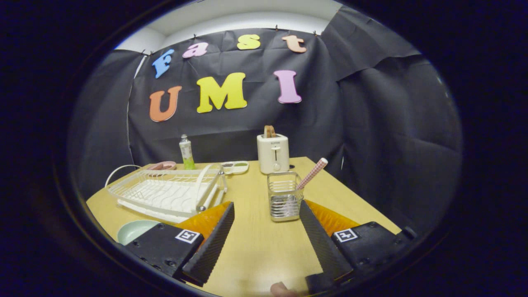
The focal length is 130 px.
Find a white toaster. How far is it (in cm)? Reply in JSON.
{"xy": [272, 147], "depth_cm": 52.5}
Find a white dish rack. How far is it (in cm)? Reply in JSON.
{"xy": [167, 194], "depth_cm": 33.7}
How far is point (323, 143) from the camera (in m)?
0.900
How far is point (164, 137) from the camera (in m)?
0.756
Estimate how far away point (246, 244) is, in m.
0.185
